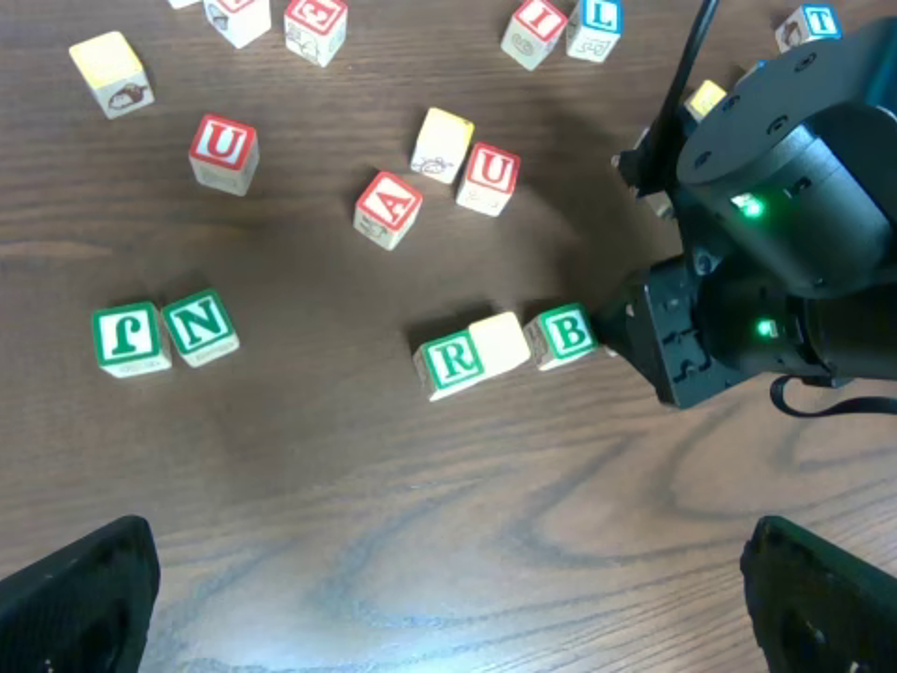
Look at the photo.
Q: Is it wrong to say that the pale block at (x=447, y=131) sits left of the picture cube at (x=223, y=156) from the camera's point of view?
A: yes
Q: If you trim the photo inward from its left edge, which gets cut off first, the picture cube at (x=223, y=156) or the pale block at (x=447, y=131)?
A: the picture cube
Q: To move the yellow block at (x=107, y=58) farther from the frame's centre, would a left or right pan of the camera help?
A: right
